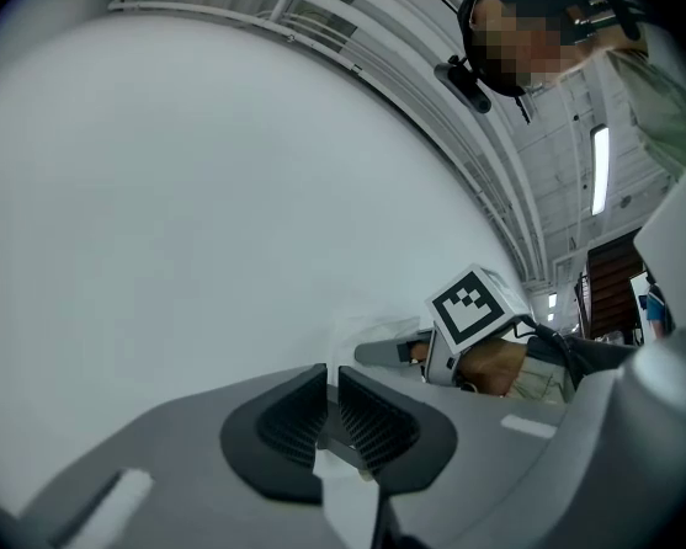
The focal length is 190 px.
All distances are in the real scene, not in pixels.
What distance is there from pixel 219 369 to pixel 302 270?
18.1 centimetres

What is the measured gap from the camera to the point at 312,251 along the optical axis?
312mm

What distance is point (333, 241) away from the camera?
1.138ft

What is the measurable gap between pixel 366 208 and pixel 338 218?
111 millimetres

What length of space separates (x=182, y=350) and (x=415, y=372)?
10.41 inches

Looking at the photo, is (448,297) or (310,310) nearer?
(448,297)

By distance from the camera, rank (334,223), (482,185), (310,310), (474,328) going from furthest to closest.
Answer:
(482,185) > (334,223) > (310,310) > (474,328)

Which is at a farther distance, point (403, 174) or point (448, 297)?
point (403, 174)

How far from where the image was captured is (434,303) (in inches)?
7.03

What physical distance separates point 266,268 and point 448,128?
169.1 centimetres

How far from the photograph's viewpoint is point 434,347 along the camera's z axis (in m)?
0.170

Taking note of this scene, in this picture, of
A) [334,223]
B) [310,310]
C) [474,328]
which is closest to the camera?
[474,328]

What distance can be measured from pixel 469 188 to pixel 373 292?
185.0cm

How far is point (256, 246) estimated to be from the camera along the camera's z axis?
0.836ft

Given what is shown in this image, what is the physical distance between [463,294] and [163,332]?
319 millimetres

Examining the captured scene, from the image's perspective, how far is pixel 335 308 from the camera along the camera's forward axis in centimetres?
30.2

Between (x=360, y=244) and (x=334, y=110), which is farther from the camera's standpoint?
(x=334, y=110)

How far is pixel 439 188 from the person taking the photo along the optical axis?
91.5 cm

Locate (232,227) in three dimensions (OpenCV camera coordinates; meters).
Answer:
(-0.160, -0.070, 0.241)

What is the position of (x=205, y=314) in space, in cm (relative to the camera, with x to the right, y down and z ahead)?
(-16.5, 4.8, 18.7)

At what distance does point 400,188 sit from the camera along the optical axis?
617 millimetres

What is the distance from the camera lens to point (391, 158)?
66.7cm

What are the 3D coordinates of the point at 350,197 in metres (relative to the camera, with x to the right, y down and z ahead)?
(0.019, -0.184, 0.426)
